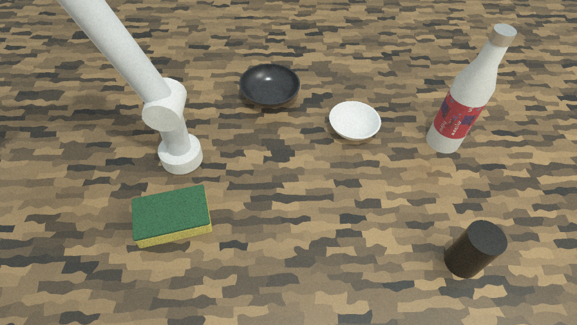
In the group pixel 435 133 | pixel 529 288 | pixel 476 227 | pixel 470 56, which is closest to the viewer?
pixel 476 227

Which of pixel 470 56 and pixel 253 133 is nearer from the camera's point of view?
pixel 253 133

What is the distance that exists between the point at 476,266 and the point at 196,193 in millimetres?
406

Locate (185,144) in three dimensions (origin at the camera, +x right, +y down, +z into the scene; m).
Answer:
(-0.165, -0.029, 0.584)

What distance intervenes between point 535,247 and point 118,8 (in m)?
1.008

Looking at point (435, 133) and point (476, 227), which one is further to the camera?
point (435, 133)

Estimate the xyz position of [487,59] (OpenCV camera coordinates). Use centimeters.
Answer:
(28.2, -14.7, 52.0)

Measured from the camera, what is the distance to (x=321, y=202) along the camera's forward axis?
23.31 inches

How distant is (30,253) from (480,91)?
2.286ft

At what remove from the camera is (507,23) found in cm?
92.5

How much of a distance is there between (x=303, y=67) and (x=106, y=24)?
452mm

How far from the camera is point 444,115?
0.613 m

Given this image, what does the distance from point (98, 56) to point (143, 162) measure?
0.328 meters

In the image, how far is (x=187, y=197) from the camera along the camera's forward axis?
1.814ft

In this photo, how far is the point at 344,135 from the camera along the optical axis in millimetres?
642

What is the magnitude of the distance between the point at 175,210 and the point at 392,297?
332 mm

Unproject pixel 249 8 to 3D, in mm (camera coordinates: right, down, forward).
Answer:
(-99, -391, 929)

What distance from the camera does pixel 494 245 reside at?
466mm

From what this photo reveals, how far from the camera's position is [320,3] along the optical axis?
3.126 feet

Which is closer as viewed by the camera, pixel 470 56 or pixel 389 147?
pixel 389 147

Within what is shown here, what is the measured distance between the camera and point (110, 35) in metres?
0.421

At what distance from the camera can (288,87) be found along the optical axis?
74.1 cm

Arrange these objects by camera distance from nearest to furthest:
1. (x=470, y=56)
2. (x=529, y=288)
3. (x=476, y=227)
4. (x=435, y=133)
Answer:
(x=476, y=227)
(x=529, y=288)
(x=435, y=133)
(x=470, y=56)
